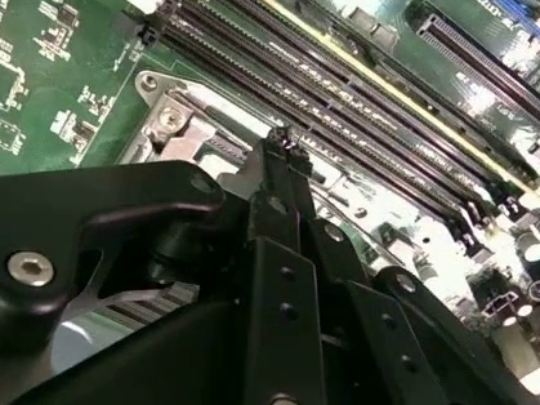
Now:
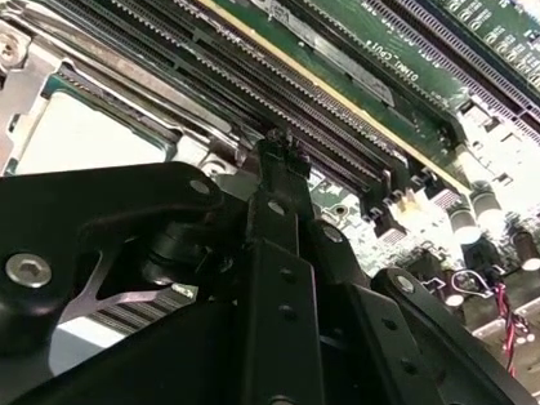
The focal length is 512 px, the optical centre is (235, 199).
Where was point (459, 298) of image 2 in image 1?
[529, 307]
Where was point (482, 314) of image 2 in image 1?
out of view
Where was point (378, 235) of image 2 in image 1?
[470, 257]
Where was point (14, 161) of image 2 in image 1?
hidden
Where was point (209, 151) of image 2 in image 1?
[325, 196]
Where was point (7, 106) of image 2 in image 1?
hidden
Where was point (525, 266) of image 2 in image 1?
out of view
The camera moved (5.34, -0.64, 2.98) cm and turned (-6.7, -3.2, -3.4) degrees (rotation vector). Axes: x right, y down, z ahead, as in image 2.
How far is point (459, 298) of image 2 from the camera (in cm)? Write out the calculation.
Match in image 1: (529, 307)
Lens distortion: small
Corrected for the turn = (529, 307) rotated by (6.7, 3.2, 3.4) degrees = (557, 267)
Disparity in x = 557 - 459 = 98 px
Pixels from centre = 557 - 235 = 322 px
Depth = (focal length · move right - pixels from centre · move ahead) / disparity = (512 · 5.34 - 322 · 2.98) / 98 = (2734.08 - 959.56) / 98 = 1774.52 / 98 = 18.1 cm
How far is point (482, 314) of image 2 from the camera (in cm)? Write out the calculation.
Match in image 1: out of view, so can't triangulate
Depth by eye ≈ 18.6 cm
